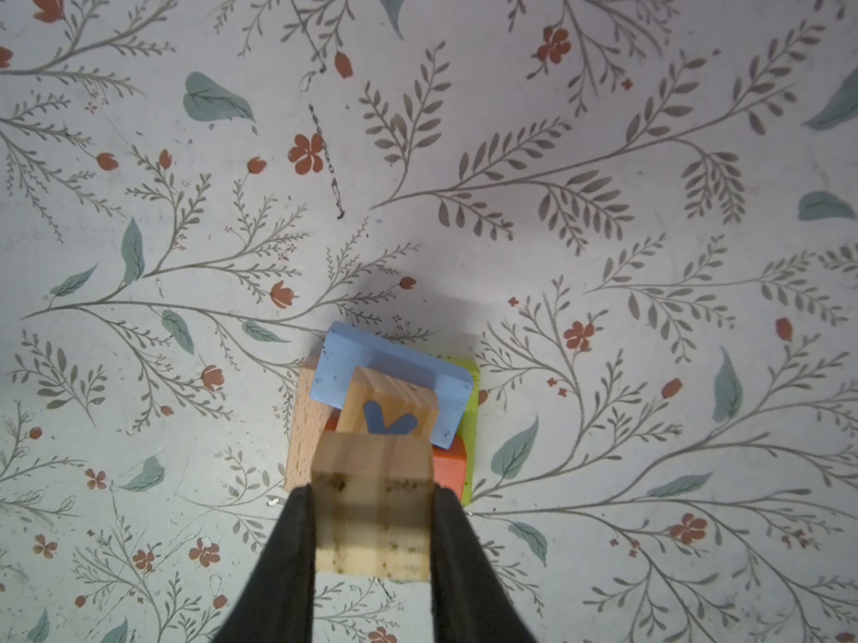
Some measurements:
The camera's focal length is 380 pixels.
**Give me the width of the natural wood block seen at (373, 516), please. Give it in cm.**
2.7 cm

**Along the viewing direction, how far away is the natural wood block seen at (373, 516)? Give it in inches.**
3.5 in

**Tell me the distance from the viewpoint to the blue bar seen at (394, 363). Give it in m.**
0.148 m

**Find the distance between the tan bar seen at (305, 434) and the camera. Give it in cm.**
17.3 cm

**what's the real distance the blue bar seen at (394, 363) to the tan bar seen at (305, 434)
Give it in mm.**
58 mm

